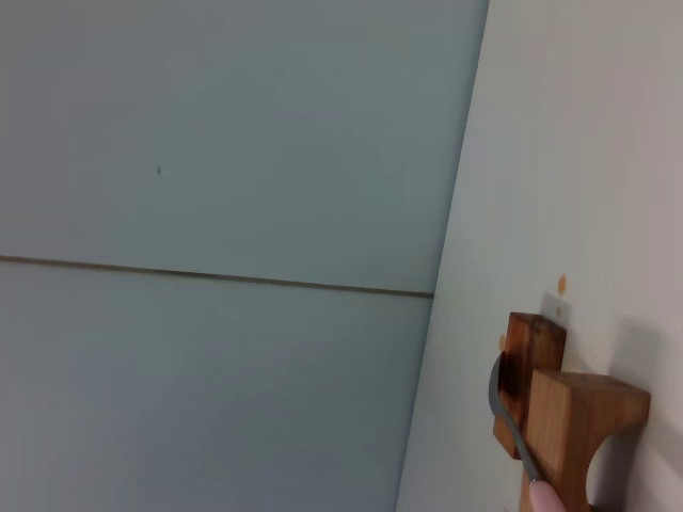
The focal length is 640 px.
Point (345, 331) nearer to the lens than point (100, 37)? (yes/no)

no

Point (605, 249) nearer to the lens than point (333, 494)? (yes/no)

yes

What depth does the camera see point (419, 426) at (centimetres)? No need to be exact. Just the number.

51

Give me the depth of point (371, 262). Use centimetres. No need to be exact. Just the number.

49

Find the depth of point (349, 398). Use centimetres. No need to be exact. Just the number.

53

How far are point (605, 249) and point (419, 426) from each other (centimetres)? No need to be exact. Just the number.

29

